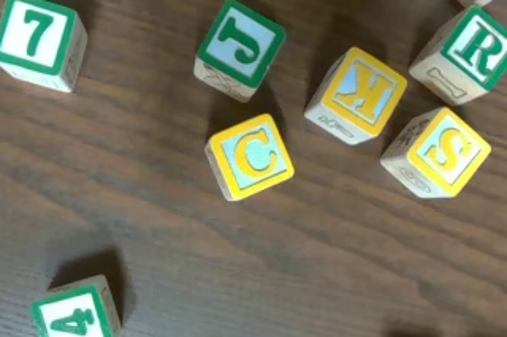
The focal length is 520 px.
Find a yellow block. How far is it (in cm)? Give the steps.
Pixel: (246, 147)
Edge pixels: (216, 171), (282, 143)
Apparent size = √((282 - 216)² + (171 - 143)²) = 72 px
Actual size ≈ 3.1 cm
Distance from the camera = focal length × actual size / apparent size = 520 × 3.1 / 72 = 22.4 cm
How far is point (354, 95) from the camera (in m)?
0.226
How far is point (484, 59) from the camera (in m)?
0.230
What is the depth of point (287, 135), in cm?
25.5
